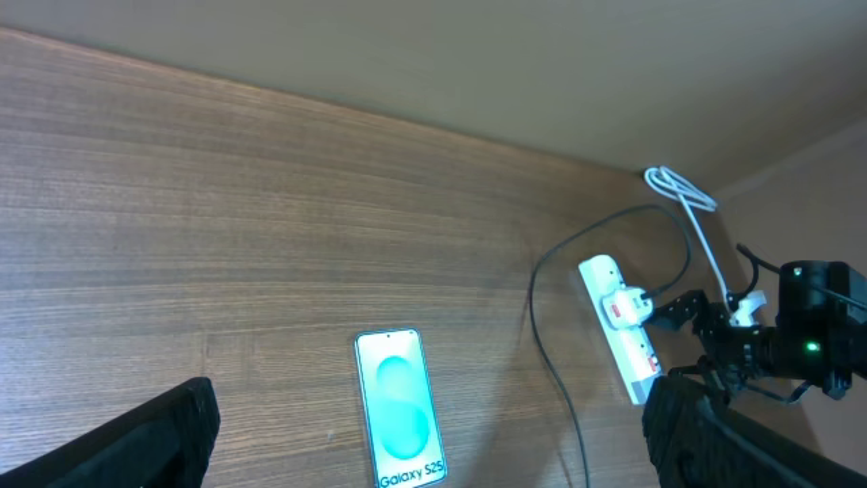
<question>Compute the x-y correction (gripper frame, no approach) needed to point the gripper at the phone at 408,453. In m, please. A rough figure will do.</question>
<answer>Left 0.02 m / down 0.28 m.</answer>
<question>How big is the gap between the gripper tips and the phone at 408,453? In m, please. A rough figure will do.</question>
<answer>Roughly 0.35 m.</answer>
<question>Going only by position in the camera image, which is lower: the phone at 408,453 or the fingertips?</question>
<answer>The phone at 408,453.</answer>
